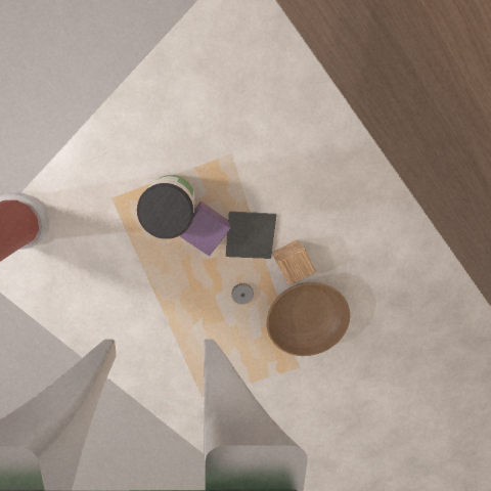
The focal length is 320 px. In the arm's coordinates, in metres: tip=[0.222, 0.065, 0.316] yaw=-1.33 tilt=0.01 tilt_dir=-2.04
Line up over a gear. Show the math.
Gear: pixel (240, 289)
Where the gripper would land: (184, 215)
Gap right in the image ≈ 0.093 m
Gap up in the image ≈ -0.156 m
Image right, in the arm's axes = (cos(yaw), sin(yaw)) = (cos(-1.33), sin(-1.33)) = (0.238, -0.971)
Image up, in the arm's axes = (-sin(yaw), cos(yaw)) = (0.971, 0.238)
Move = gap right × image right + gap up × image up = 0.093 × (0.238, -0.971) + (-0.156) × (0.971, 0.238) = (-0.129, -0.127) m
Target = tip + move = (0.222, 0.065) + (-0.129, -0.127) = (0.093, -0.062) m
Distance to move = √((-0.129)² + (-0.127)²) = 0.181 m
Lined up before the move (within 0.02 m)? 0.181 ≥ 0.02, so no
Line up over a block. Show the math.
Block: pixel (206, 229)
Where the gripper would land: (184, 215)
Gap right in the image ≈ 0.030 m
Gap up in the image ≈ -0.033 m
Image right, in the arm's axes = (cos(yaw), sin(yaw)) = (cos(-1.33), sin(-1.33)) = (0.238, -0.971)
Image up, in the arm's axes = (-sin(yaw), cos(yaw)) = (0.971, 0.238)
Move = gap right × image right + gap up × image up = 0.030 × (0.238, -0.971) + (-0.033) × (0.971, 0.238) = (-0.025, -0.037) m
Target = tip + move = (0.222, 0.065) + (-0.025, -0.037) = (0.197, 0.028) m
Distance to move = √((-0.025)² + (-0.037)²) = 0.045 m
Lined up before the move (within 0.02 m)? 0.045 ≥ 0.02, so no
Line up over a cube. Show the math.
Cube: pixel (294, 262)
Where the gripper would land: (184, 215)
Gap right in the image ≈ 0.170 m
Gap up in the image ≈ -0.089 m
Image right, in the arm's axes = (cos(yaw), sin(yaw)) = (cos(-1.33), sin(-1.33)) = (0.238, -0.971)
Image up, in the arm's axes = (-sin(yaw), cos(yaw)) = (0.971, 0.238)
Move = gap right × image right + gap up × image up = 0.170 × (0.238, -0.971) + (-0.089) × (0.971, 0.238) = (-0.046, -0.186) m
Target = tip + move = (0.222, 0.065) + (-0.046, -0.186) = (0.176, -0.121) m
Distance to move = √((-0.046)² + (-0.186)²) = 0.192 m
Lined up before the move (within 0.02 m)? 0.192 ≥ 0.02, so no
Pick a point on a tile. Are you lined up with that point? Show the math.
Tile: pixel (251, 234)
Where the gripper would land: (184, 215)
Gap right in the image ≈ 0.106 m
Gap up in the image ≈ -0.055 m
Image right, in the arm's axes = (cos(yaw), sin(yaw)) = (cos(-1.33), sin(-1.33)) = (0.238, -0.971)
Image up, in the arm's axes = (-sin(yaw), cos(yaw)) = (0.971, 0.238)
Move = gap right × image right + gap up × image up = 0.106 × (0.238, -0.971) + (-0.055) × (0.971, 0.238) = (-0.028, -0.116) m
Target = tip + move = (0.222, 0.065) + (-0.028, -0.116) = (0.194, -0.051) m
Distance to move = √((-0.028)² + (-0.116)²) = 0.119 m
Lined up (within 0.02 m)? 0.119 ≥ 0.02, so no
